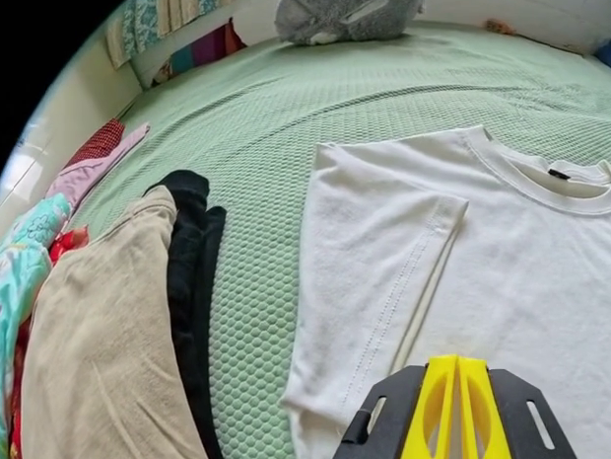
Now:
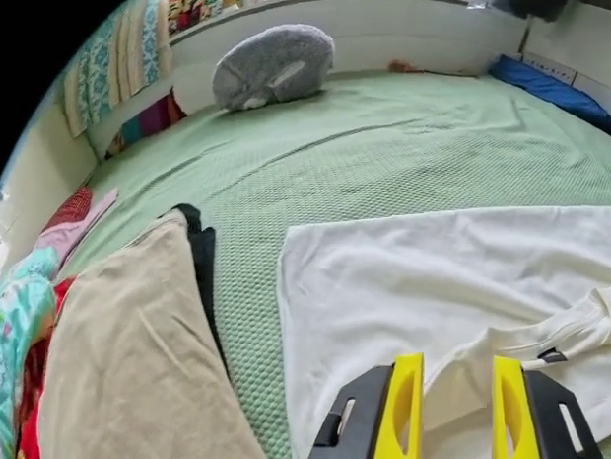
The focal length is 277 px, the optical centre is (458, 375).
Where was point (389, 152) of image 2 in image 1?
[492, 126]
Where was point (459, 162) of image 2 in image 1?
[583, 165]
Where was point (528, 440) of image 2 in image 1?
moved
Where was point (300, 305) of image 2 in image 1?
[335, 381]
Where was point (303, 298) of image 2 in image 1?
[341, 369]
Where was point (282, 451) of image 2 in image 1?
out of view
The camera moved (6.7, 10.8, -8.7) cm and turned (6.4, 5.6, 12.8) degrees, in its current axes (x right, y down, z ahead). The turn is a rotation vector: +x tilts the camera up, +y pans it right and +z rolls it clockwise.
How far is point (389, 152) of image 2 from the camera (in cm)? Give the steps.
Match in image 1: (492, 126)
Lens distortion: too large to triangulate
Depth ≈ 37.5 cm
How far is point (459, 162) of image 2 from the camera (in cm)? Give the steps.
Match in image 1: (583, 165)
Lens distortion: too large to triangulate
Depth ≈ 38.9 cm
